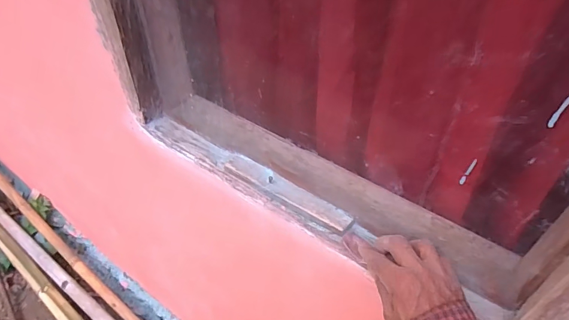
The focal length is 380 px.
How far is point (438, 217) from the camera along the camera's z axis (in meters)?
0.456

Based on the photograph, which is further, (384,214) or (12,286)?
(12,286)

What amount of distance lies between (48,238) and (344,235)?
55.32 inches

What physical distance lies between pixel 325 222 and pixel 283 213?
2.35 inches

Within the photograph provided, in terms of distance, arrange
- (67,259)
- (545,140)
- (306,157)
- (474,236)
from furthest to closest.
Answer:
1. (67,259)
2. (306,157)
3. (474,236)
4. (545,140)

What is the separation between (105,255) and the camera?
143.5cm

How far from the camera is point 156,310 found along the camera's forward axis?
1.347 metres

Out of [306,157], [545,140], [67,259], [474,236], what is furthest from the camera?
[67,259]

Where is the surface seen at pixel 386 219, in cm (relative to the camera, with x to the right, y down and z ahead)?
(12.1, 7.0, 45.4)

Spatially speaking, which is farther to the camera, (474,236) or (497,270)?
(474,236)

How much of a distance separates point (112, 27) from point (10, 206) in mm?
1440

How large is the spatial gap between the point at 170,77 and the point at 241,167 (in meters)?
0.180

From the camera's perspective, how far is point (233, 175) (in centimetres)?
51.0

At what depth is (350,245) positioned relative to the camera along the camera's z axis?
431 millimetres

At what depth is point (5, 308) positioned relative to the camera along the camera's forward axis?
1393 mm

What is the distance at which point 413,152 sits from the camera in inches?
18.25

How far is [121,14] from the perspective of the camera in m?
0.476

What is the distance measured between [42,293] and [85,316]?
19.0 centimetres

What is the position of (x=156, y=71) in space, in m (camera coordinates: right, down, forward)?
(-0.182, -0.125, 0.543)

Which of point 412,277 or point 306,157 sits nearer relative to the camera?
point 412,277

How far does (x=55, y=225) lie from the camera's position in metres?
1.506

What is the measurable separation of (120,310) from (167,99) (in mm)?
969

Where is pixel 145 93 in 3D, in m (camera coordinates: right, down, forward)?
(-0.201, -0.096, 0.557)
